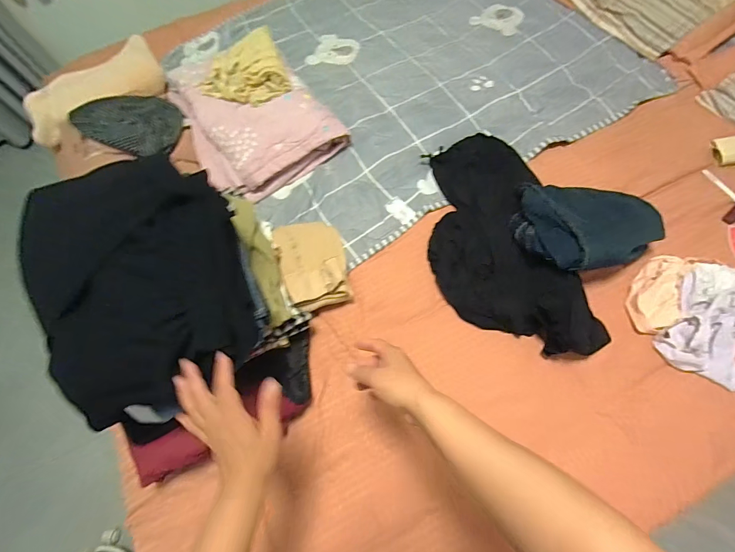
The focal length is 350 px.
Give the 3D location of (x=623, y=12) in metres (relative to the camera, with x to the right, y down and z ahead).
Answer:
(0.799, -0.823, 1.106)

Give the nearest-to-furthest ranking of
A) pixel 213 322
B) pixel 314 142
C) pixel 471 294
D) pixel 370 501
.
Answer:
pixel 213 322 < pixel 370 501 < pixel 471 294 < pixel 314 142

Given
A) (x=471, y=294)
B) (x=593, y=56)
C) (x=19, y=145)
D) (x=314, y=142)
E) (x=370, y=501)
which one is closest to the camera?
(x=370, y=501)

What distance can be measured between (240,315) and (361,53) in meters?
1.010

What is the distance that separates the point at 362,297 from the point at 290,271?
176 millimetres

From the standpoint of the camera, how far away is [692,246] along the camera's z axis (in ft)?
2.711

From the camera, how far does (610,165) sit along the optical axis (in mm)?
932

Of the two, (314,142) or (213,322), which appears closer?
(213,322)

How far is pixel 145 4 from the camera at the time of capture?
162.8cm

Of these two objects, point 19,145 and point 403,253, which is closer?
point 403,253

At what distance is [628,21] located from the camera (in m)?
1.092

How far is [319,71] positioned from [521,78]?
0.600 metres

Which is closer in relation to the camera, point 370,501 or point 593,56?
point 370,501

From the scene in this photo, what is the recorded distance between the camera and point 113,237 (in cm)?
43.0

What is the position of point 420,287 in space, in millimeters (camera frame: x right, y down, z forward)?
(121, 26, 803)

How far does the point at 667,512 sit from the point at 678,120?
96.1 cm

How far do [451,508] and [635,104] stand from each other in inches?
43.93

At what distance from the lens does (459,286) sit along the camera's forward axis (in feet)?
2.556

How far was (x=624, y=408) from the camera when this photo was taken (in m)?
0.682

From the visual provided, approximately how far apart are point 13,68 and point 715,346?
2439mm

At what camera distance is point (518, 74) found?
103.5 cm

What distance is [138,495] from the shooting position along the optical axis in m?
0.675

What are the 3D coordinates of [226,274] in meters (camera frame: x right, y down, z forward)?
(-0.195, -0.002, 0.489)
